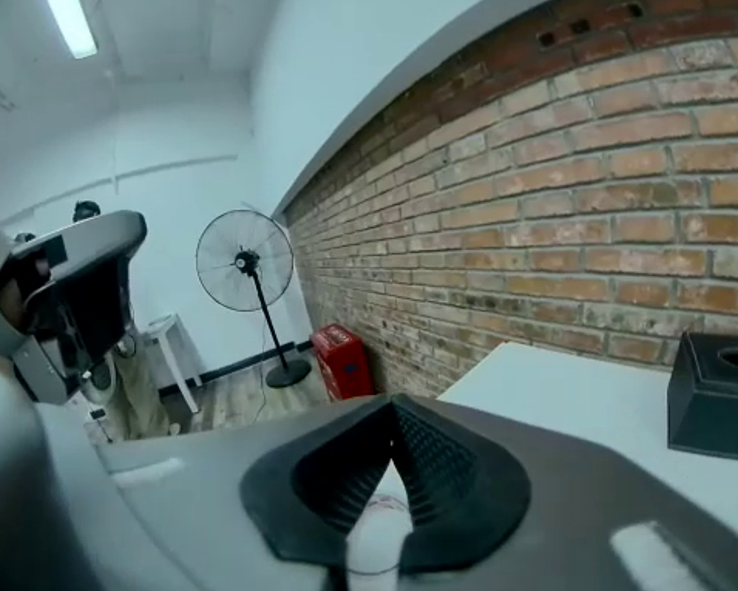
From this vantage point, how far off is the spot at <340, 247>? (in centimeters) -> About 138.3 cm
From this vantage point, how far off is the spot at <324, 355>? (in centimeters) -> About 124.8 cm
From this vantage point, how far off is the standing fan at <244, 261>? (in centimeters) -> About 184.0 cm
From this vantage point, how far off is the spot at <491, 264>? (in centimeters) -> About 56.5 cm
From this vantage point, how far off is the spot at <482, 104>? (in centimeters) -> About 42.4 cm
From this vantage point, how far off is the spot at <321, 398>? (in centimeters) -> About 169.8 cm
